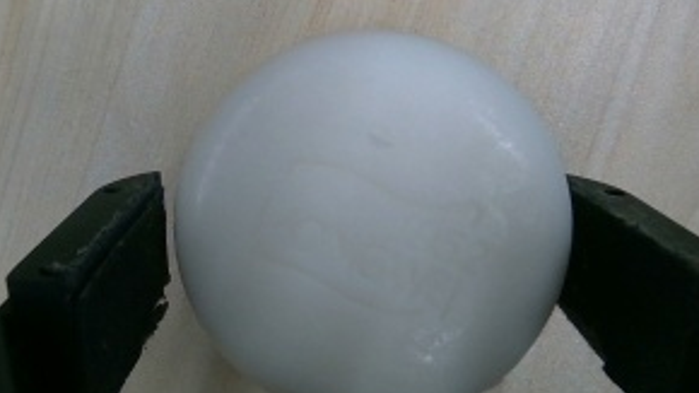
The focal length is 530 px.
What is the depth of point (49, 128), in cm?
11.8
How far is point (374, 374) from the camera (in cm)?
8.3
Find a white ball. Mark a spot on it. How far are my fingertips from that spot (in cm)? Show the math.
Where the fingertips would meet: at (353, 206), depth ≈ 11.4 cm
White ball: at (374, 203), depth ≈ 8.0 cm
Forward = object depth - fingertip depth = 8.0 - 11.4 = -3.4 cm
Right of the fingertips ≈ 0.1 cm
Down from the fingertips ≈ -0.3 cm
Straight-line distance = √(forward² + right² + down²) = √((-3.4)² + 0.1² + (-0.3)²) = 3.4 cm
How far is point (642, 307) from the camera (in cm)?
7.3
